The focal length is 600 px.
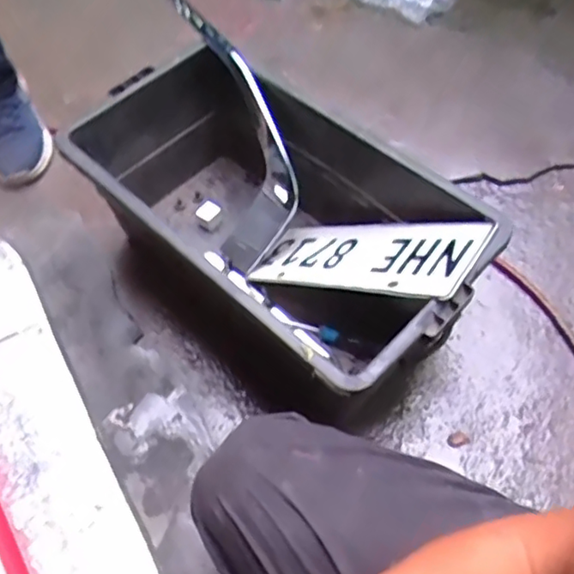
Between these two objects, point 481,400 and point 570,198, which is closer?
point 481,400

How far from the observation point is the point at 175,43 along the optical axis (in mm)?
1151

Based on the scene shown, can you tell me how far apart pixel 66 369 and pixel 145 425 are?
14.6cm

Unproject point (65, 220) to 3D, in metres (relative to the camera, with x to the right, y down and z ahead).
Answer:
(-0.382, -0.116, 1.036)

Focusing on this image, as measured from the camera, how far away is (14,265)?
0.957m

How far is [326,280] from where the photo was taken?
2.680 feet

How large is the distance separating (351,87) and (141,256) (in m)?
0.511

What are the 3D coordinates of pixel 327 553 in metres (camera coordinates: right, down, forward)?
(0.033, 0.217, 0.487)

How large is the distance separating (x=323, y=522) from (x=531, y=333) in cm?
53.7

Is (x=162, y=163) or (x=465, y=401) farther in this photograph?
(x=162, y=163)

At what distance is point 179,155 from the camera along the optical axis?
0.969 metres

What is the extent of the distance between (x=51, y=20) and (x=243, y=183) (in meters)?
0.677

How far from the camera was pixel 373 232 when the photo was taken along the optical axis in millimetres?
842

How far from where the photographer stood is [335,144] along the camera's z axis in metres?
0.866

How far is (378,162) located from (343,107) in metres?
0.348

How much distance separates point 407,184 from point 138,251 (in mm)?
455

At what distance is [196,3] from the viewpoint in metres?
1.307

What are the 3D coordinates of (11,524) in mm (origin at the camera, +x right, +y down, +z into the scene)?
(-349, 301, 759)

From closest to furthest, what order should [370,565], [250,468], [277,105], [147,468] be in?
[370,565] < [250,468] < [147,468] < [277,105]

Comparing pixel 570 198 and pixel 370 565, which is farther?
pixel 570 198

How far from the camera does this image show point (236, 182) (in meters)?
1.036

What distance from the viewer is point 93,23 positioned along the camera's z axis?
51.32 inches

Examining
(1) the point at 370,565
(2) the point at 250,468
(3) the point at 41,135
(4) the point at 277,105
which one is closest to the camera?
(1) the point at 370,565
